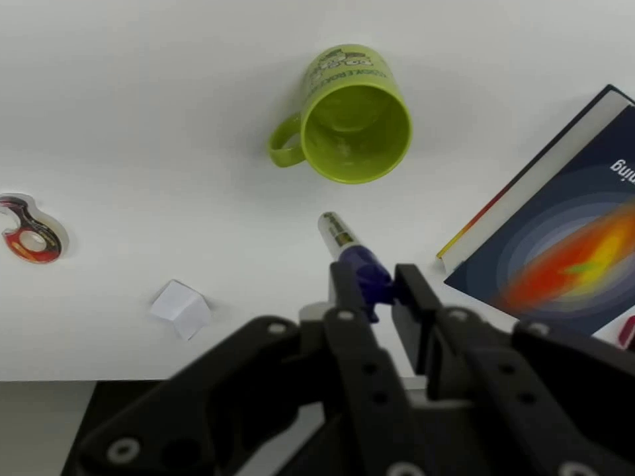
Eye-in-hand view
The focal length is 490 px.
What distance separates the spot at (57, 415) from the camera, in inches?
I'd estimate 39 in.
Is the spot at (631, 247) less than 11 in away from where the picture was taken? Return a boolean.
False
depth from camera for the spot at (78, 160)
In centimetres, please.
About 49 cm from the camera.
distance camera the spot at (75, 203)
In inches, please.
21 in from the camera.
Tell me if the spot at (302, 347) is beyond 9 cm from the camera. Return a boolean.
True
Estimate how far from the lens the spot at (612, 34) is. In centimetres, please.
The spot at (612, 34) sits about 43 cm away.
